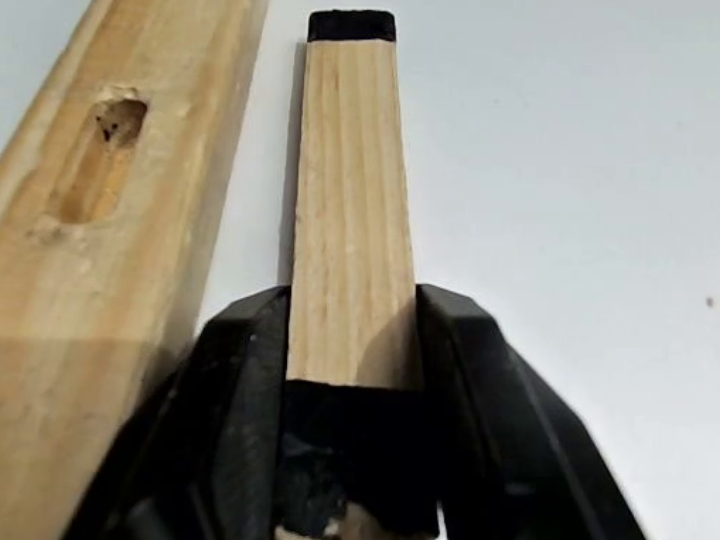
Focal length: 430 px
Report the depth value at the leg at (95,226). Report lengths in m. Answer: 0.089 m.
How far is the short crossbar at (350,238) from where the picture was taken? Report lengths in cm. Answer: 10.1 cm.
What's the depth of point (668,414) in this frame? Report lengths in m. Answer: 0.096 m.
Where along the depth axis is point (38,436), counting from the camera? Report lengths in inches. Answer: 2.8 in.
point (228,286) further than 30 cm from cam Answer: No.
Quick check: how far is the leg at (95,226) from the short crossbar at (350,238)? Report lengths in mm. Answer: 53 mm.
